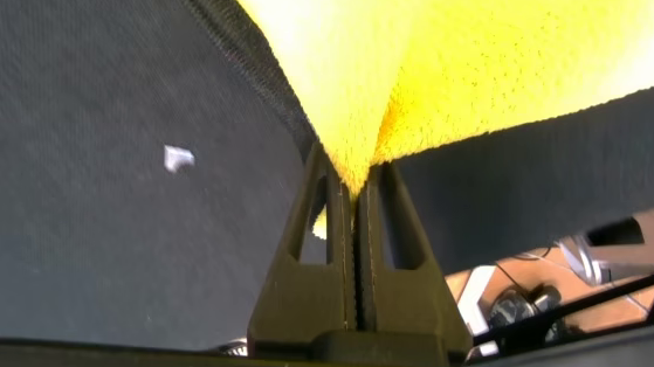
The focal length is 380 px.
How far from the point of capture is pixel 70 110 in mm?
168

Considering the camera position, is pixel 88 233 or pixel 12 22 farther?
pixel 88 233

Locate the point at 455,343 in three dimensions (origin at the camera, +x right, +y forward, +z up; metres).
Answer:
(0.026, 0.079, -0.033)

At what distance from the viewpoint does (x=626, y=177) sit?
0.192 m

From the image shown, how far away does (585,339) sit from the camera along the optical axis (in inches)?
8.00

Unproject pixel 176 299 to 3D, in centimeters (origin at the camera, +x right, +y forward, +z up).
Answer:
(-9.6, 23.7, -7.4)

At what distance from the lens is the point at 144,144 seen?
17.8 cm

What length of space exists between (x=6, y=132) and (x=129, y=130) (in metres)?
0.060

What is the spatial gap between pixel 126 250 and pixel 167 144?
80mm

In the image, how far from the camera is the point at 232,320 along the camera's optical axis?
247 mm

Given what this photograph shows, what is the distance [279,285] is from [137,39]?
0.126 metres

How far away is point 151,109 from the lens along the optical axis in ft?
0.552

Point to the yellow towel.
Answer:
(460,43)

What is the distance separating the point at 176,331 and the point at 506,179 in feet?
0.741

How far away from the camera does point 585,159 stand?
186 millimetres

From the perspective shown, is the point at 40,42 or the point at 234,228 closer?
the point at 40,42

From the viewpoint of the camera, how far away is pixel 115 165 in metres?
0.184

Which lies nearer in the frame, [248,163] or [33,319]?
[248,163]
